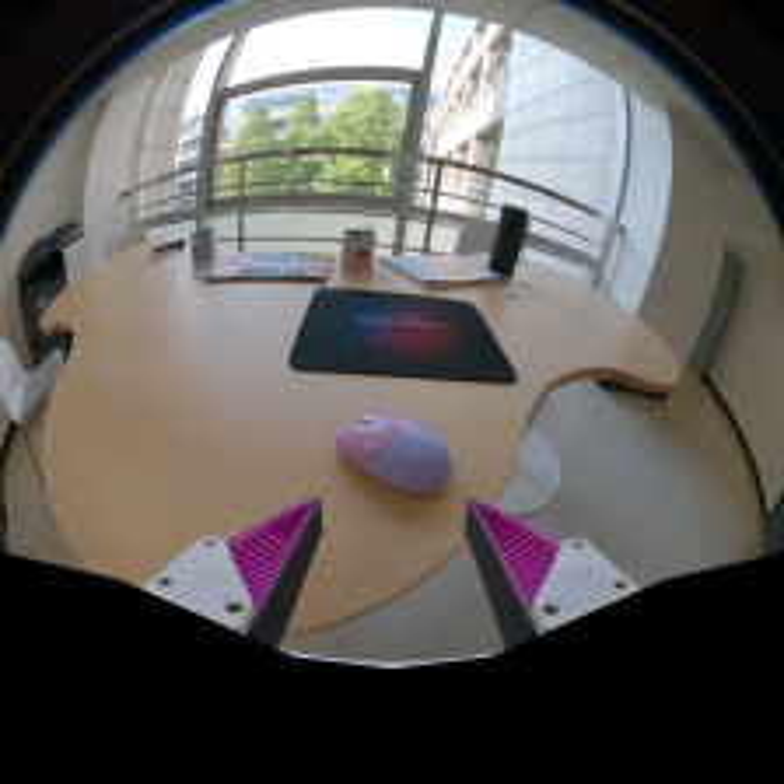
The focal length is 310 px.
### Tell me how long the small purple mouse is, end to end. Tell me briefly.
Around 8.8 cm, longest side.

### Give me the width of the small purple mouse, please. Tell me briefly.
5.1 cm

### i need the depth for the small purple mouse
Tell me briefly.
Depth: 23.3 cm.

